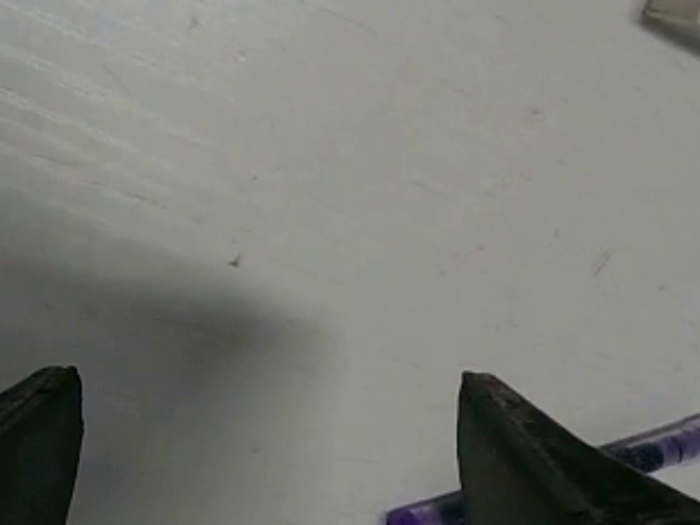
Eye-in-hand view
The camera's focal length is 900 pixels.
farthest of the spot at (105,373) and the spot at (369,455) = the spot at (369,455)
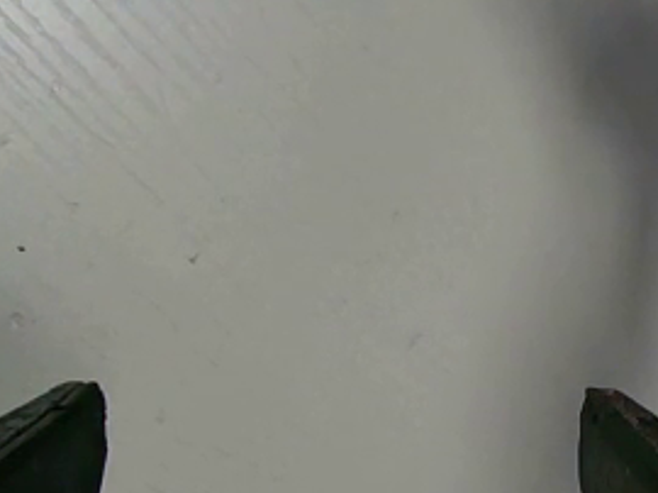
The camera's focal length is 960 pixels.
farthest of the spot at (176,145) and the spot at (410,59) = the spot at (410,59)
